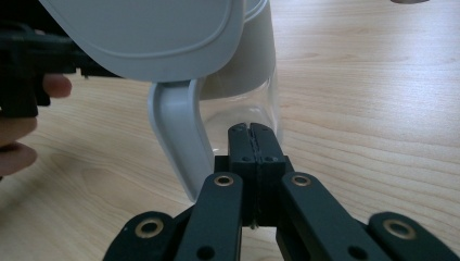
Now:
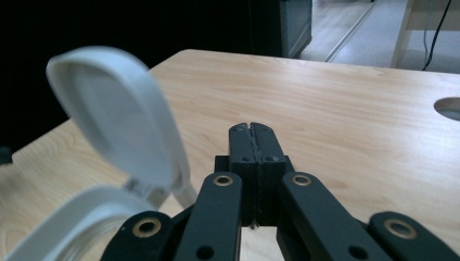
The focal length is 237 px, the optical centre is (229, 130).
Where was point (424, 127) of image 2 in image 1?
[381, 12]
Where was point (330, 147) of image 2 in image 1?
[303, 36]
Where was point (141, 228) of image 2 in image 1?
on the gripper
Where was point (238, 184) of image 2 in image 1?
on the gripper
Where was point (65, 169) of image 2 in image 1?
hidden
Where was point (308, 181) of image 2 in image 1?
on the gripper
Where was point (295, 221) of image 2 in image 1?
on the gripper
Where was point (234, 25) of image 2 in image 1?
out of view
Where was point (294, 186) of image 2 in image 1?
on the gripper
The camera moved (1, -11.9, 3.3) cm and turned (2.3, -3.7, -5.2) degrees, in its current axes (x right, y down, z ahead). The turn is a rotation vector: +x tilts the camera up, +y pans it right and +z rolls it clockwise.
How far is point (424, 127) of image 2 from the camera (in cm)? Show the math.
Same point in image 1: (381, 12)
Lens distortion: small
Without the rotation = (381, 12) rotated by (-2.3, 3.7, 5.2) degrees = (411, 34)
Parallax in y = 34 - 127 = -93 px
Pixels from centre = 34 - 130 = -96 px
Depth = (focal length × move down - pixels from centre × move ahead) / parallax = (237 × (-11.9) - (-96) × 3.3) / (-93) = (-2820.3 - (-316.8)) / (-93) = -2503.5 / (-93) = 26.9 cm
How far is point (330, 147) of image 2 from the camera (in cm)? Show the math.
Same point in image 1: (303, 36)
Lens distortion: small
Without the rotation = (303, 36) rotated by (-2.3, 3.7, 5.2) degrees = (327, 53)
Parallax in y = 53 - 147 = -94 px
Pixels from centre = 53 - 130 = -77 px
Depth = (focal length × move down - pixels from centre × move ahead) / parallax = (237 × (-11.9) - (-77) × 3.3) / (-94) = (-2820.3 - (-254.1)) / (-94) = -2566.2 / (-94) = 27.3 cm
